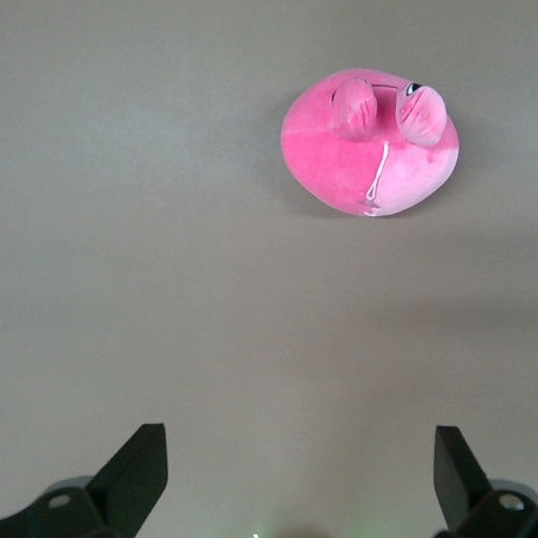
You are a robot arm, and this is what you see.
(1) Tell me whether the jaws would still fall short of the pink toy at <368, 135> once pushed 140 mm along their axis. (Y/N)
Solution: Y
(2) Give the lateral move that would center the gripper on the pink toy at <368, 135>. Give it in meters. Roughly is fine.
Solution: 0.05 m to the right
